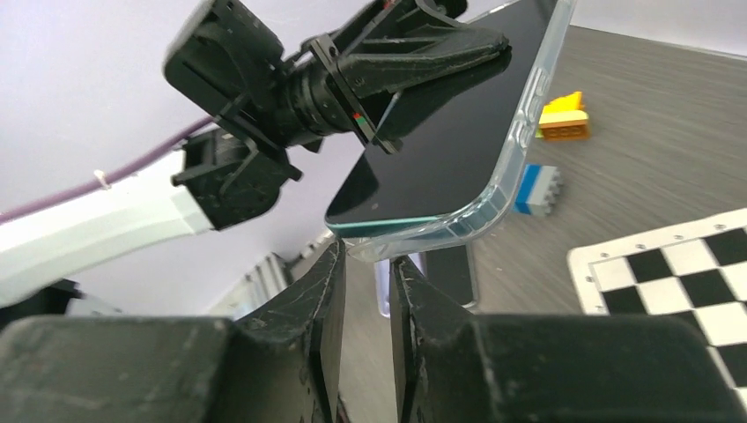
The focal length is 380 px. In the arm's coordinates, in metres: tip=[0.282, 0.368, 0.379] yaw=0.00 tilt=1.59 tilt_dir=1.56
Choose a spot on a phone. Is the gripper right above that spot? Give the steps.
Phone: at (410, 185)
Where the gripper would land: (367, 255)
Offset right in the image: about 0.032 m
Offset up in the image: about 0.001 m
Image right, in the arm's axes = (cos(yaw), sin(yaw)) = (cos(0.00), sin(0.00)) = (1.000, 0.000)
Image up, in the arm's axes = (-sin(yaw), cos(yaw)) = (0.000, 1.000)
Move = offset right * image right + offset up * image up = 0.032 * (1.000, 0.000) + 0.001 * (0.000, 1.000) = (0.032, 0.001) m
Target = tip + move = (0.282, 0.368) + (0.032, 0.001) = (0.314, 0.369) m
Length of the move = sqrt(0.032^2 + 0.001^2) = 0.032 m
Lined up (within 0.02 m)? 0.032 >= 0.02, so no
